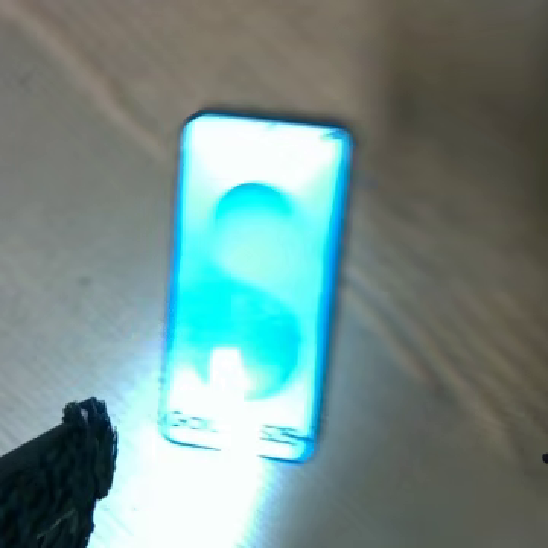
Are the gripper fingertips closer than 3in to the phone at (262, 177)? no
